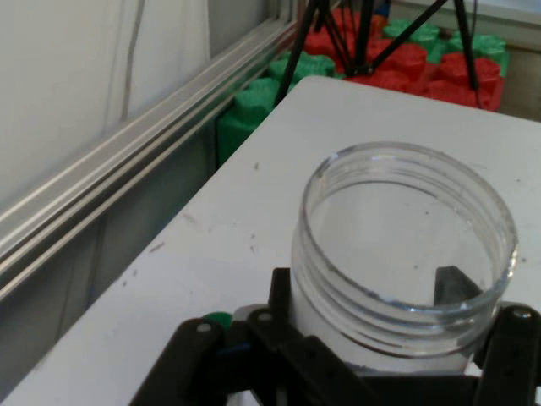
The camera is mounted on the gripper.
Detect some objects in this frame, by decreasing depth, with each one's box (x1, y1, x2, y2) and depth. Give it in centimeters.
- red plastic block: [332, 8, 360, 33]; 117.6 cm
- green plastic block: [383, 19, 440, 52]; 113.1 cm
- green plastic block: [500, 52, 511, 78]; 111.6 cm
- green plastic block: [427, 39, 448, 63]; 110.3 cm
- green plastic block: [447, 31, 506, 63]; 109.8 cm
- red plastic block: [303, 28, 355, 72]; 106.4 cm
- red plastic block: [367, 39, 428, 80]; 102.5 cm
- green plastic block: [278, 51, 312, 62]; 100.8 cm
- red plastic block: [434, 53, 500, 92]; 100.3 cm
- green plastic block: [268, 52, 336, 83]; 98.9 cm
- red plastic block: [347, 70, 411, 92]; 95.2 cm
- black tripod: [275, 0, 478, 105]; 94.8 cm
- red plastic block: [422, 80, 492, 110]; 92.6 cm
- green plastic block: [216, 109, 259, 166]; 88.8 cm
- green plastic block: [233, 78, 280, 126]; 86.7 cm

